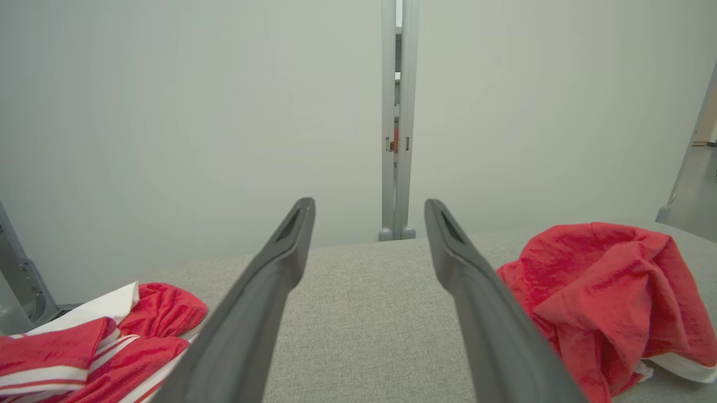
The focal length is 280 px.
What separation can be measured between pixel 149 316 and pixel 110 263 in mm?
614

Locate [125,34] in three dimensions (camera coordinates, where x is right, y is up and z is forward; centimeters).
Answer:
(-48.3, 33.1, 54.3)

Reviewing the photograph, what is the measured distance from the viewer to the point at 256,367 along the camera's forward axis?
0.061 meters

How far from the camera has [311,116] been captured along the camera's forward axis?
649mm

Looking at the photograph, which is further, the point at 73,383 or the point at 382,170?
the point at 382,170

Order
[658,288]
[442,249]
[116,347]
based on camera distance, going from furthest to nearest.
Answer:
[116,347]
[658,288]
[442,249]

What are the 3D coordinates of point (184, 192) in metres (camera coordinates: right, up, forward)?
(-0.431, 0.001, 0.671)

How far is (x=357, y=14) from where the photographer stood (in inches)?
23.23

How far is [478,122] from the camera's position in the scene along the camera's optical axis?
0.703 metres

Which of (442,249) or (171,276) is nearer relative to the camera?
(442,249)

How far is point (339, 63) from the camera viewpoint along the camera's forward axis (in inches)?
24.36

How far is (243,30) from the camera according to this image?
1.875 feet

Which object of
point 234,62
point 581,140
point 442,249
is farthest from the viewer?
point 581,140

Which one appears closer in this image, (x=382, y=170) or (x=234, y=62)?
(x=234, y=62)

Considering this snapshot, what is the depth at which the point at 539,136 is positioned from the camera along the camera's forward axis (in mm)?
739

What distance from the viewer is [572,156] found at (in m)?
0.772

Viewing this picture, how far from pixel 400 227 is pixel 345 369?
0.553 meters

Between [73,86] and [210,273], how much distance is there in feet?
1.819

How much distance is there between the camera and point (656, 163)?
0.819 meters

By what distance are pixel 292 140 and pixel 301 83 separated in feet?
0.432

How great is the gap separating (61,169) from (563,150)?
1.300 meters

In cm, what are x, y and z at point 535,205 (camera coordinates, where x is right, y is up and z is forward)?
(53.5, -3.7, 81.1)

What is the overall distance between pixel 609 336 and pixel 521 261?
0.121m
